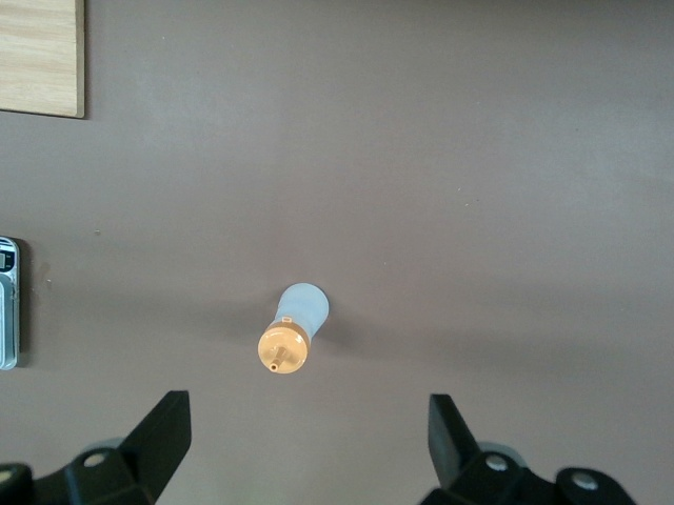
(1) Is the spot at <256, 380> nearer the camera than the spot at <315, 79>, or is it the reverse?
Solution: That would be the spot at <315, 79>.
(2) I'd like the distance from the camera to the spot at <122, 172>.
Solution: The depth is 22.3 inches.
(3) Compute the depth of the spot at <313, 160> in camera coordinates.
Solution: It's roughly 21.6 inches from the lens.
